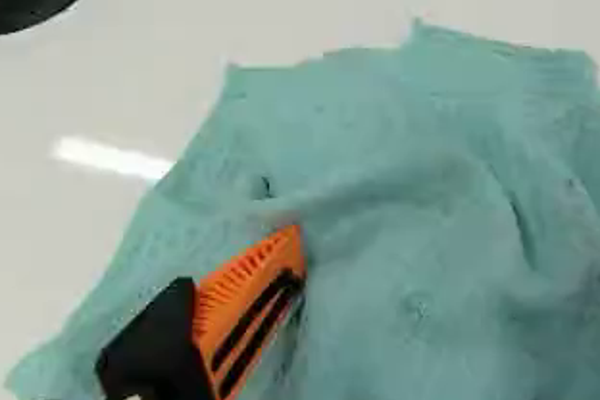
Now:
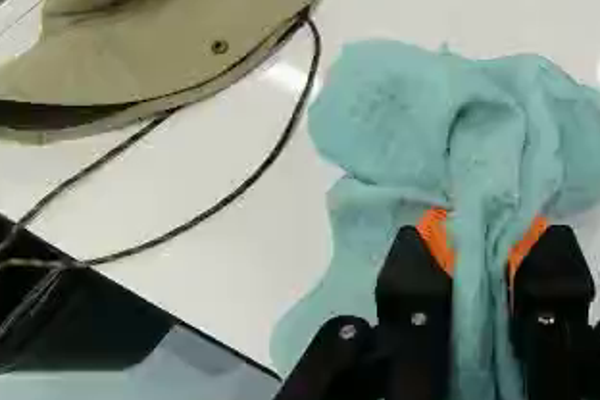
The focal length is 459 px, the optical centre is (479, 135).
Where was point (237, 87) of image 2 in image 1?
out of view
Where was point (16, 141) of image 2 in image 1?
out of view
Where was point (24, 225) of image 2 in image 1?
out of view
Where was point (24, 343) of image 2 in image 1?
out of view
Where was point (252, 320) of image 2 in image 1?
out of view
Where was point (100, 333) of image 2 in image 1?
out of view
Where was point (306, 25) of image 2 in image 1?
out of view
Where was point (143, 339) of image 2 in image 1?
out of view
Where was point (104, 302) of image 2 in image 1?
out of view
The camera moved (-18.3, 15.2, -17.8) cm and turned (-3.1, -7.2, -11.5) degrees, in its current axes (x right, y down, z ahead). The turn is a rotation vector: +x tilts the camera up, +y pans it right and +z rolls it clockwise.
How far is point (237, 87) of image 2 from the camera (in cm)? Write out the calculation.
In image 1: out of view, so can't triangulate
Depth by eye ≈ 33.8 cm
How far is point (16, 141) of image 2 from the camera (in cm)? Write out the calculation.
In image 1: out of view, so can't triangulate
Depth by eye ≈ 30.9 cm
